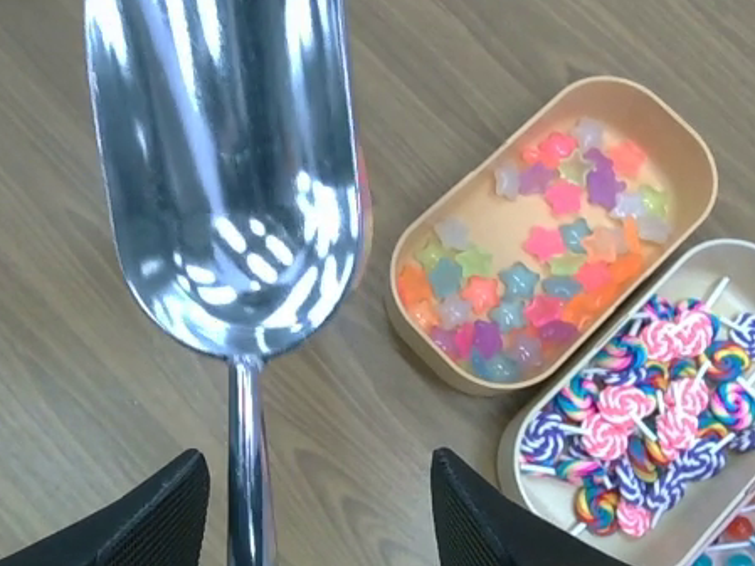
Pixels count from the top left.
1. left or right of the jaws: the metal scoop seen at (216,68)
Left, no doubt.
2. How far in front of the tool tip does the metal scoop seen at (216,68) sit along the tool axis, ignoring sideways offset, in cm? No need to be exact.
5 centimetres.
